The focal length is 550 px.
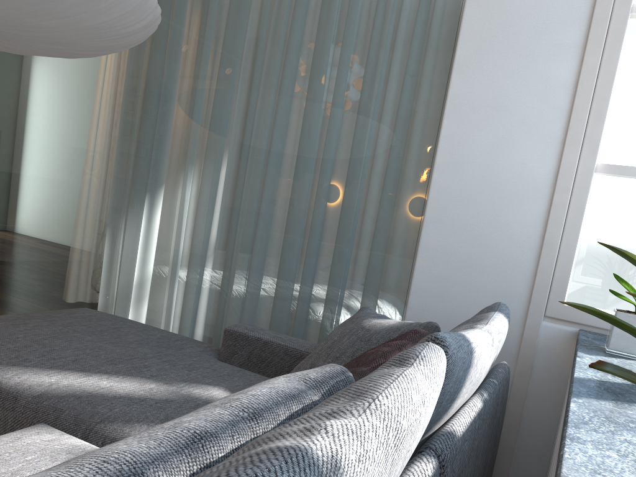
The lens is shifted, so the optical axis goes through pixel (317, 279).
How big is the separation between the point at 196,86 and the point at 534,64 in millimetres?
1521

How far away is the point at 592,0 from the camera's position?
1.88m

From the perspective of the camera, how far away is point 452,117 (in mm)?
2104

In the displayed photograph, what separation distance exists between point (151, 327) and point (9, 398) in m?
0.90

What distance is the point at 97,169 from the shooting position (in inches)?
116

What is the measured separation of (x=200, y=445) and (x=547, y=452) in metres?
1.76

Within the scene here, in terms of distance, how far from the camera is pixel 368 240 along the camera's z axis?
2.27 m

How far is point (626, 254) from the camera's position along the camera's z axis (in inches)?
20.6

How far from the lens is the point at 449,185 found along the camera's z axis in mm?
2117

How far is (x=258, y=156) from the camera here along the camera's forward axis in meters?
2.49

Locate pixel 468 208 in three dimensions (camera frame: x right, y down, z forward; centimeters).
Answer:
(57, -27, 209)

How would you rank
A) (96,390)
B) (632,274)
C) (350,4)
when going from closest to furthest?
(96,390) → (350,4) → (632,274)

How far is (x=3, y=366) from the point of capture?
1.69 m

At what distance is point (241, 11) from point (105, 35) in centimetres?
93

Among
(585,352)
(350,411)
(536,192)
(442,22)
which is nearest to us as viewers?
(350,411)

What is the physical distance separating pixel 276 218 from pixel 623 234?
27725 mm

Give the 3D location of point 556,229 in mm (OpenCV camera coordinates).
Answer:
(843, -178, 1945)

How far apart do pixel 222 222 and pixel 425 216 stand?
3.19 feet

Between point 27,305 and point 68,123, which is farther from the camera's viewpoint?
point 27,305

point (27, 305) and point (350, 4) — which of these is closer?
point (350, 4)

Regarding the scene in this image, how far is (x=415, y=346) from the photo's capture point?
86cm

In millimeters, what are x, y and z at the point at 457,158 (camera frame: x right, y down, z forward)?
(533, -463, 2101)

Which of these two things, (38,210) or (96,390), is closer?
(96,390)
